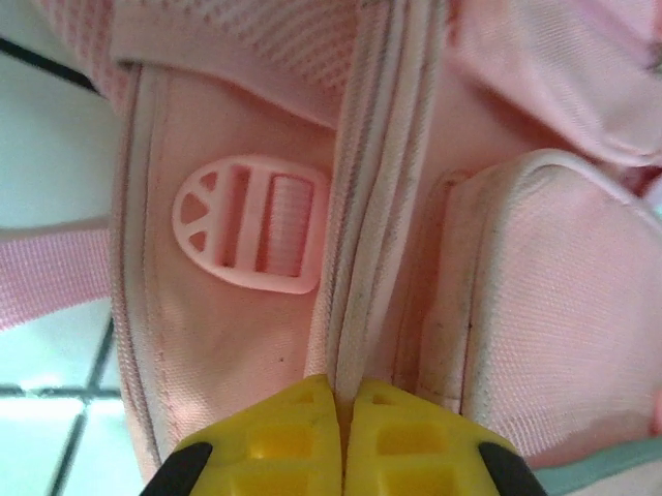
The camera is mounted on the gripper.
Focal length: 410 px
Point [198, 450] closer than point [360, 314]?
Answer:
Yep.
How far from the camera would you say point [446, 471] is?
Answer:
2.3 inches.
Looking at this photo, what's the depth of point [483, 349]?
Answer:
4.1 inches.
I want to know how far point [215, 324] is from the camera.
Answer:
4.6 inches.
Give me the depth of point [168, 23].
Answer:
4.1 inches.
Distance of point [175, 341] from the lens?
Answer:
4.5 inches.
